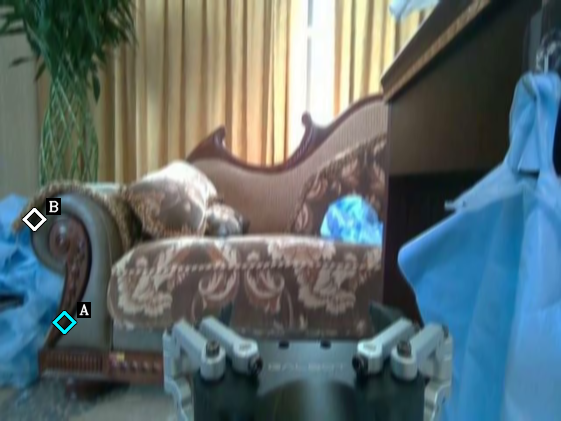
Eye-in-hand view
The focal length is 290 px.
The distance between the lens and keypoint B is 1.002m.
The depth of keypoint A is 1.038m.
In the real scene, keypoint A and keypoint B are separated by 0.296m, point to point.
